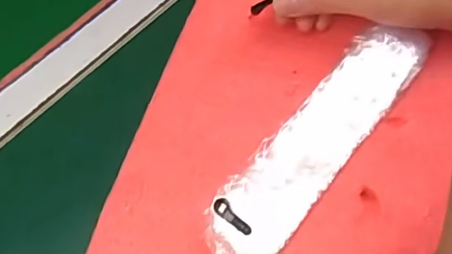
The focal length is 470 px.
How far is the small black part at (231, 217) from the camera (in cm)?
29.2
